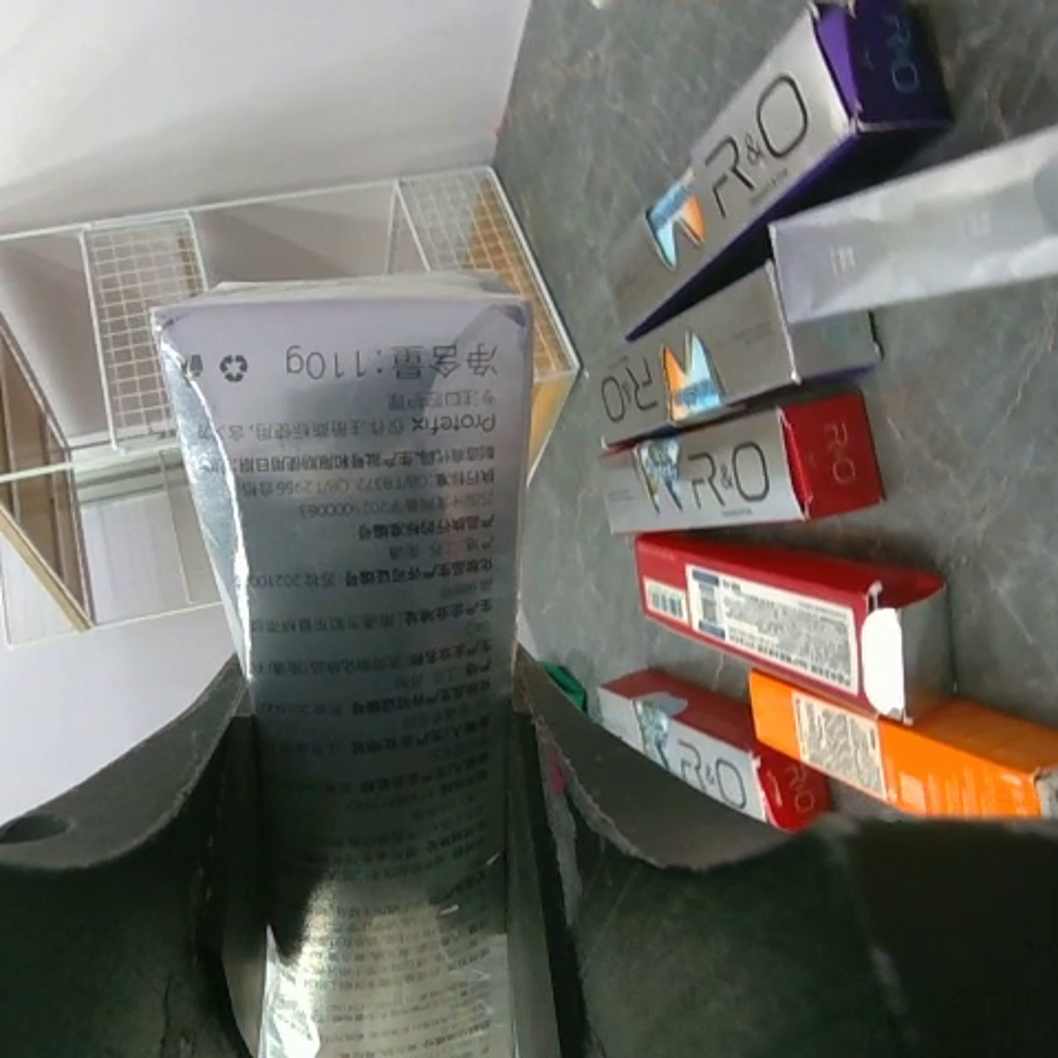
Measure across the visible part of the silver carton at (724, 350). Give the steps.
Physical size ~ 4.9 cm
Endpoints: (708, 298), (742, 403)
Size in pixels = sqrt((742 - 708)**2 + (403 - 298)**2) = 110 px
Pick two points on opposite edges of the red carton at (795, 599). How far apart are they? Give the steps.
Physical size ~ 5.7 cm
Endpoints: (784, 676), (803, 552)
Size in pixels = sqrt((803 - 784)**2 + (676 - 552)**2) = 125 px
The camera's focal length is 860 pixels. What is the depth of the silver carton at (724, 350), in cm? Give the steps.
Depth = focal length * physical size / size in pixels = 860 * 4.9 / 110 = 38.3 cm
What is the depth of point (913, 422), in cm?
33.5
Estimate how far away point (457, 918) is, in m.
0.12
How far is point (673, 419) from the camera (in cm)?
43.7
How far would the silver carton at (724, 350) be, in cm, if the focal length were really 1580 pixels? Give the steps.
Depth = focal length * physical size / size in pixels = 1580 * 4.9 / 110 = 70.4 cm
